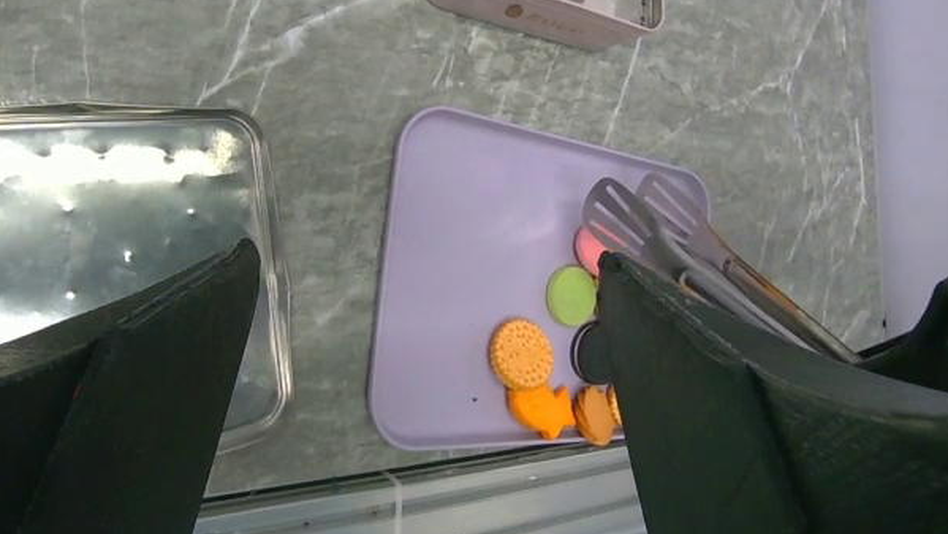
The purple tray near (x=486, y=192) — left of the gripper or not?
No.

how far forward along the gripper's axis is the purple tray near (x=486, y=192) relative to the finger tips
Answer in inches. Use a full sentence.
For the fingertips to be even with the purple tray near (x=486, y=192), the arm must advance 7.7 inches.

